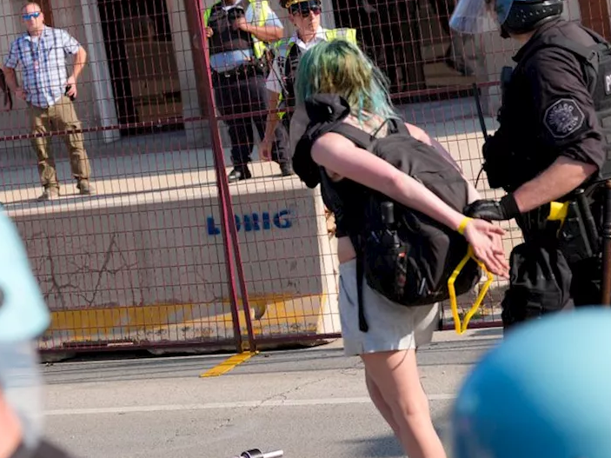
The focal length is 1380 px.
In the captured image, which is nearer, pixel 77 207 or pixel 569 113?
pixel 569 113

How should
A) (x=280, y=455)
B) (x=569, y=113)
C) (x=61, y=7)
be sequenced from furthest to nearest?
(x=61, y=7) > (x=280, y=455) > (x=569, y=113)

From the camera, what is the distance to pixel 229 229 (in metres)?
8.03

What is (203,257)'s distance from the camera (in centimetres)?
825

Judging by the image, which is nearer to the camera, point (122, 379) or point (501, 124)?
point (501, 124)

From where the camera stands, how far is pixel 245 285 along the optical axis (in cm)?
810

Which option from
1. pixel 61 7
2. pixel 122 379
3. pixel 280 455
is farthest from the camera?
pixel 61 7

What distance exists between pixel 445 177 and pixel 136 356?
4.59 metres

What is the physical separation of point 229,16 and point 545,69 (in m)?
5.91

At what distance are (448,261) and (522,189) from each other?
312 mm

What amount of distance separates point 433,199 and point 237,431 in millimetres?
2647

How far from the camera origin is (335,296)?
808cm

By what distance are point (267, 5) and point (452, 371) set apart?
372 centimetres

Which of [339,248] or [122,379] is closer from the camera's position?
[339,248]

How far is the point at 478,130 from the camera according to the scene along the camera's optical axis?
9.06 m

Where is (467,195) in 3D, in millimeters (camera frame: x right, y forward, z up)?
(511, 4385, 104)

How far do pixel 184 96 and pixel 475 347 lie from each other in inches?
113

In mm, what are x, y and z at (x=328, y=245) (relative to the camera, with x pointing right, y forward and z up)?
(136, 8021, -96)

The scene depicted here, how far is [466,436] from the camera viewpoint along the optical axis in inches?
69.6

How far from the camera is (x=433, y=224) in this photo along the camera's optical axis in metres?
4.24

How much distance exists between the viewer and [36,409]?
6.07ft

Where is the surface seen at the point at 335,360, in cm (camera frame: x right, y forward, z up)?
(17, 775, -73)

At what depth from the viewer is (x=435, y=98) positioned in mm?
8257
